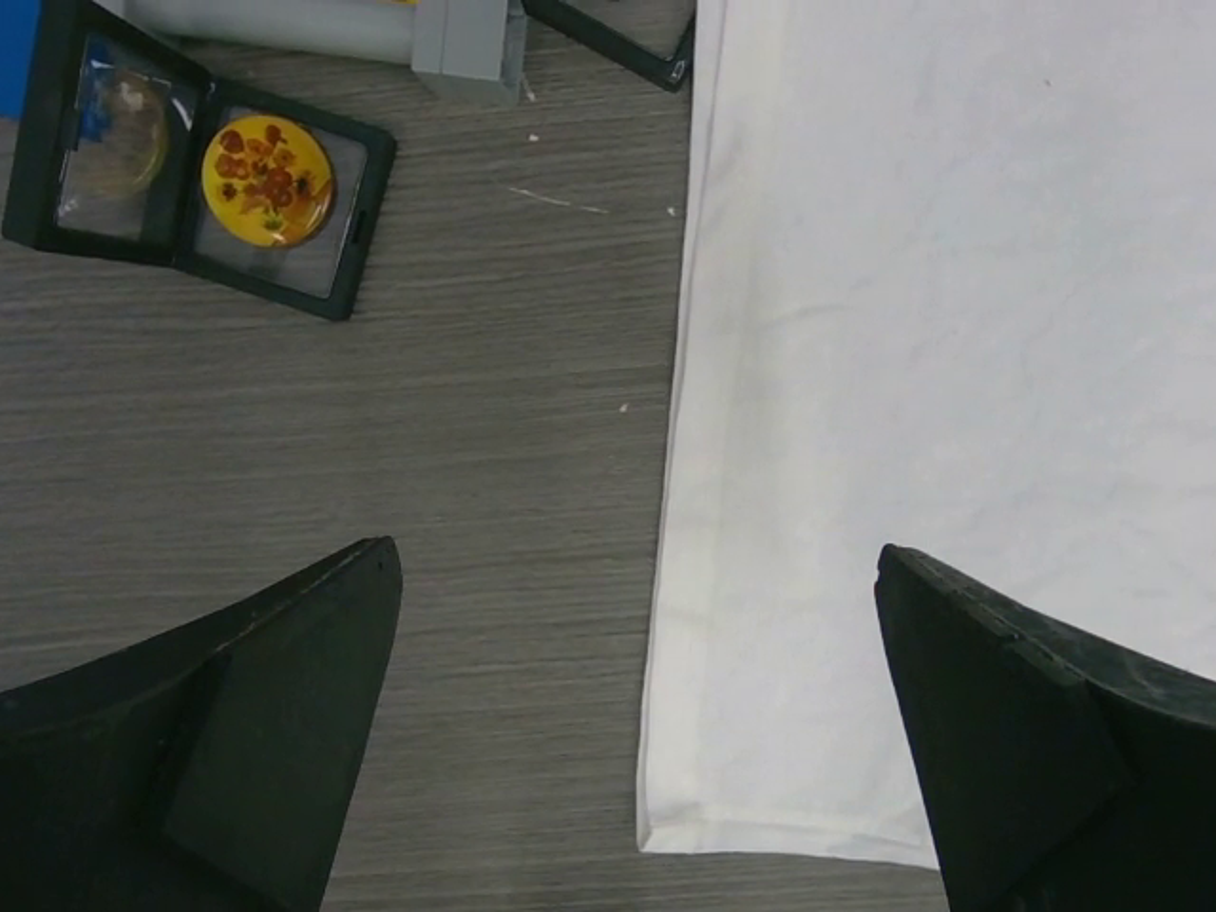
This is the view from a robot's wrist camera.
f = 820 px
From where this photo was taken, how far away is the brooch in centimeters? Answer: 28.3 cm
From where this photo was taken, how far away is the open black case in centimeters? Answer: 29.5 cm
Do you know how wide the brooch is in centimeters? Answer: 4.4 cm
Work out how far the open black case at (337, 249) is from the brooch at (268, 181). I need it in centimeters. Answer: 3.1 cm
